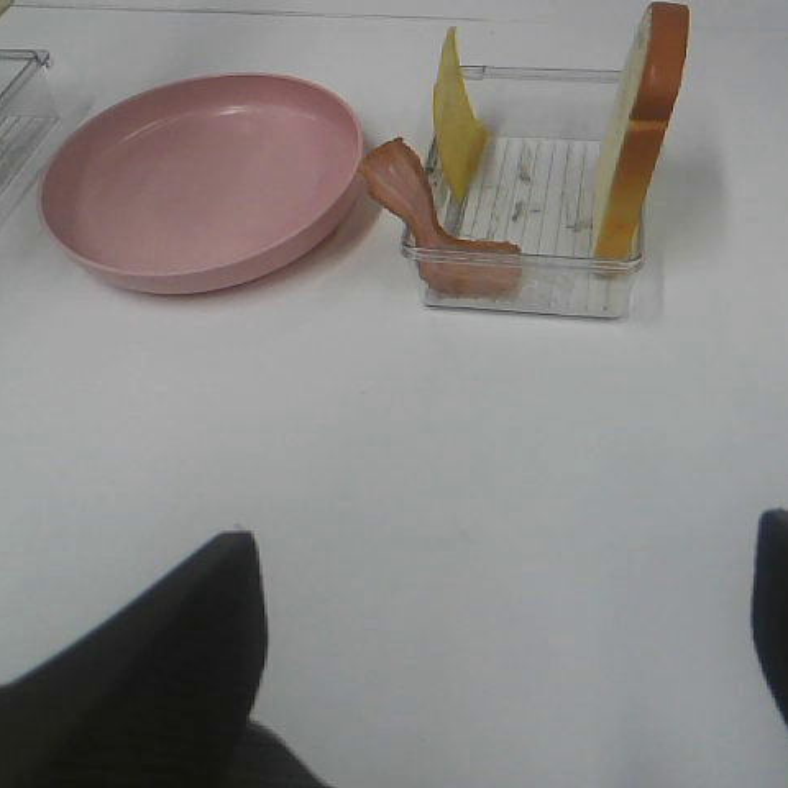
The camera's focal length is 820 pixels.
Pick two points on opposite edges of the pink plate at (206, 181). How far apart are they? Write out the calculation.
Actual size: about 19.8 cm
Edges: (46, 223), (362, 144)
Size in pixels = sqrt((362 - 46)^2 + (223 - 144)^2) = 326 px
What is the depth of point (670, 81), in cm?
39.9
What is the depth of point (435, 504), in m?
0.397
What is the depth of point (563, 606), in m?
0.362
